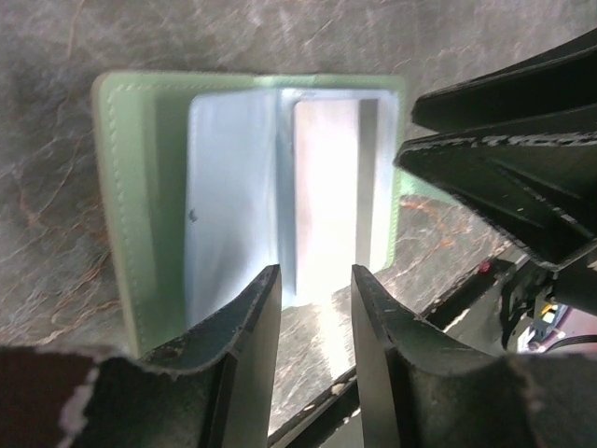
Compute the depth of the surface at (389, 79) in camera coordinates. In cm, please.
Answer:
I'd say 19.9 centimeters.
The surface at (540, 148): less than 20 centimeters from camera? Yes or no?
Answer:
Yes
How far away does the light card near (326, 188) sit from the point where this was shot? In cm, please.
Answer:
About 18.0 centimeters.
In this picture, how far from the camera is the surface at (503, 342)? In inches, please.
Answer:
Close to 14.6 inches.
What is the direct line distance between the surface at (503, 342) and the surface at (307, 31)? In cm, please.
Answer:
I'd say 33.9 centimeters.
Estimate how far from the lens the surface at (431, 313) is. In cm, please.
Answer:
Close to 28.8 centimeters.
